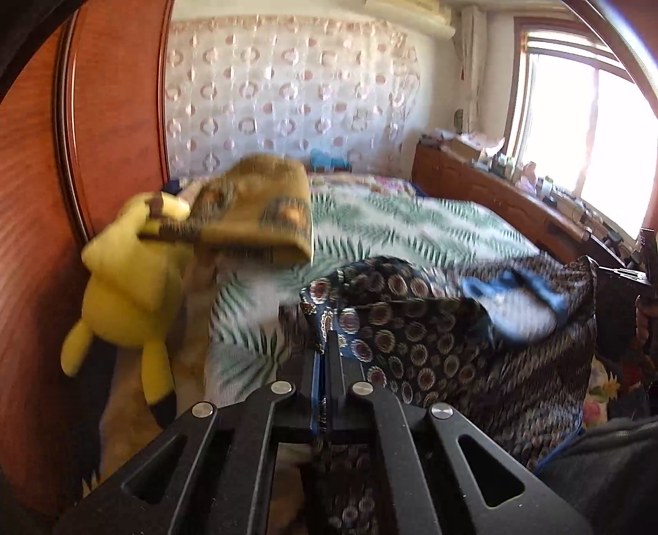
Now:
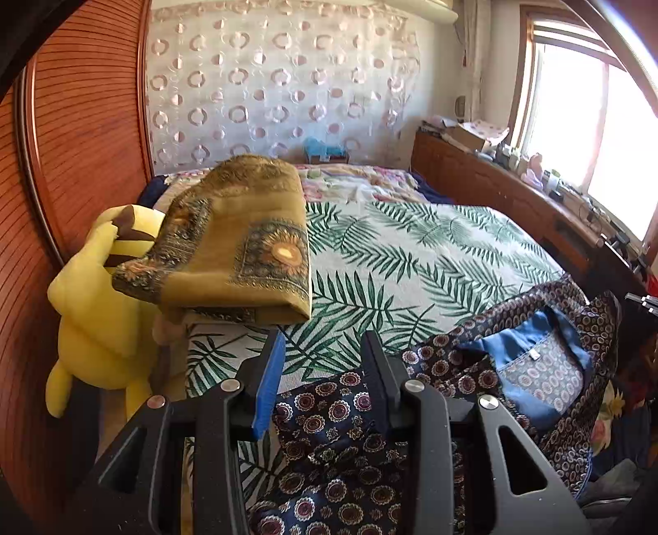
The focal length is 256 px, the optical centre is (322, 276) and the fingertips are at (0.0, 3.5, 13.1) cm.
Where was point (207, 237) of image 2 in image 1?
[234, 207]
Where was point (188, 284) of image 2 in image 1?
[222, 230]
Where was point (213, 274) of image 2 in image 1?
[241, 225]
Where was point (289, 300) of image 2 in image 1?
[297, 242]
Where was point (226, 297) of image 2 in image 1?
[251, 237]
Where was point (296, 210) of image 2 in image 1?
[303, 192]
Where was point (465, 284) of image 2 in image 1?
[440, 252]
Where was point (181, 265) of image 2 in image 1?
[215, 222]
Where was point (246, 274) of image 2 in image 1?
[266, 225]
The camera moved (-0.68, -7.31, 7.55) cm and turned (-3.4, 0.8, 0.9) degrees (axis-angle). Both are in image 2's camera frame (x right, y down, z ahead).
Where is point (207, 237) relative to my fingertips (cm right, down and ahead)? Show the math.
Match in image 1: (234, 207)
Lens distortion: too large to triangulate
Estimated depth ≈ 25.8 cm
Right of the camera ≈ -12.7 cm
Down from the camera ≈ -4.3 cm
From the fingertips = (right, down, depth) - fingertips = (-12.7, -4.3, 25.8) - (0.0, 3.5, 13.1) = (-12.7, -7.8, 12.7) cm
Would closing now pinch that exact spot? no
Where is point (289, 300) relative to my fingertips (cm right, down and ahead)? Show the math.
Match in image 1: (297, 242)
Lens distortion: small
With the camera's turn undone = (297, 242) rotated by (3.4, -0.8, -0.9) degrees = (292, 227)
Parallax in y = 227 - 300 = -73 px
Pixels from centre = 227 - 276 = -49 px
Depth = (focal length × move down - pixels from centre × move ahead) / parallax = (256 × (-7.31) - (-49) × 7.55) / (-73) = (-1871.36 - (-369.95)) / (-73) = -1501.41 / (-73) = 20.6 cm
Right of the camera = (x - centre x) × depth / focal length = (289 - 322) × 20.6 / 256 = -2.7 cm
Down from the camera = (y - centre y) × depth / focal length = (300 - 276) × 20.6 / 256 = 1.9 cm
From the fingertips = (right, down, depth) - fingertips = (-2.7, 1.9, 20.6) - (0.0, 3.5, 13.1) = (-2.7, -1.6, 7.5) cm
Would closing now pinch that exact spot? no
